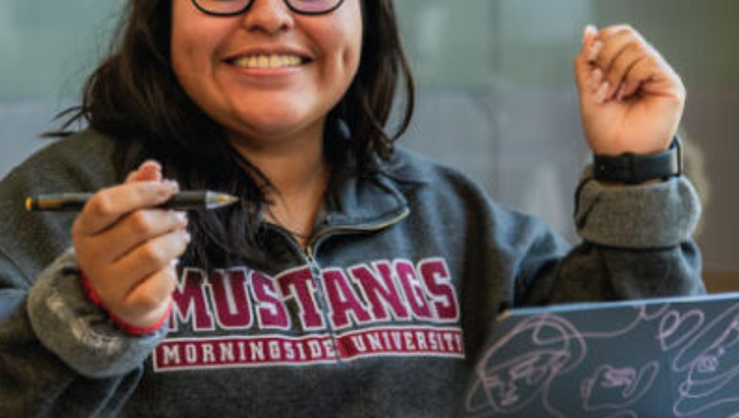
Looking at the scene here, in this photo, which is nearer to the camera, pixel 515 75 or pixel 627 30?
pixel 627 30

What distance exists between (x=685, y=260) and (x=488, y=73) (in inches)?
91.9

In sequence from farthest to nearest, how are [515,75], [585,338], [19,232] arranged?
[515,75], [19,232], [585,338]

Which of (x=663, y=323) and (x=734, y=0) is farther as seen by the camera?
(x=734, y=0)

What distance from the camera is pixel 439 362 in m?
1.64

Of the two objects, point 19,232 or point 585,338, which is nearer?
point 585,338

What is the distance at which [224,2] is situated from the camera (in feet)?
5.47

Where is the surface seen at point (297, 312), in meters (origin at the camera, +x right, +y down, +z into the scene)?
(-0.07, 0.10, 1.59)

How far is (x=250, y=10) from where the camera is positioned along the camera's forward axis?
1.65 metres

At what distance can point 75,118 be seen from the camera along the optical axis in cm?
179

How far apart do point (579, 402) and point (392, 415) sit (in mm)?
537

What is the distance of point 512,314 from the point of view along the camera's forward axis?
3.17 ft

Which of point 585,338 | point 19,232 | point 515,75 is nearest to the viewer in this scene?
point 585,338

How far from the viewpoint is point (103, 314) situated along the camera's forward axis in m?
1.25

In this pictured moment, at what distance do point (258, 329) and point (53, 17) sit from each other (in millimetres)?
2114

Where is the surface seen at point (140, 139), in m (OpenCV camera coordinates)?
(-0.24, -0.07, 1.67)

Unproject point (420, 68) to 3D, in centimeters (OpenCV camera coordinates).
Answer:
(13, -35, 391)

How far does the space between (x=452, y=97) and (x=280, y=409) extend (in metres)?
2.47

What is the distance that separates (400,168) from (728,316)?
0.78 meters

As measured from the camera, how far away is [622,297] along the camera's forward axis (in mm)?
1660

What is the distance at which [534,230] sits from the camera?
182 cm

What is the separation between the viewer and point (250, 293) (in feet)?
5.20

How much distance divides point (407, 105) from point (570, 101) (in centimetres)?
225
